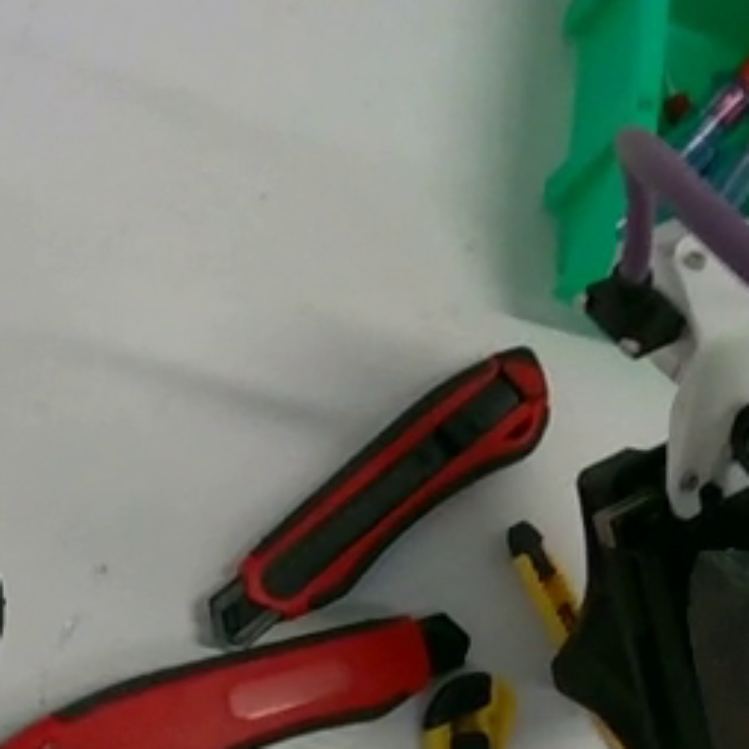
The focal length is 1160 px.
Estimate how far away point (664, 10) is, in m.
0.424
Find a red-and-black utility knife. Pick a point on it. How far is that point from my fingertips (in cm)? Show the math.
Where the fingertips would meet: pixel (341, 575), depth ≈ 14.9 cm
Red-and-black utility knife: pixel (481, 418), depth ≈ 41.2 cm
Ahead = object depth - fingertip depth = 41.2 - 14.9 = 26.3 cm
Right of the fingertips ≈ 3.9 cm
Down from the fingertips ≈ -2.7 cm
Distance = sqrt(ahead^2 + right^2 + down^2) = sqrt(26.3^2 + 3.9^2 + (-2.7)^2) = 26.7 cm
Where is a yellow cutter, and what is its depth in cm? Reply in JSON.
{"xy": [469, 714], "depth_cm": 39.3}
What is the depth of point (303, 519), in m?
0.384
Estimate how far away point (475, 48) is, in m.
0.482
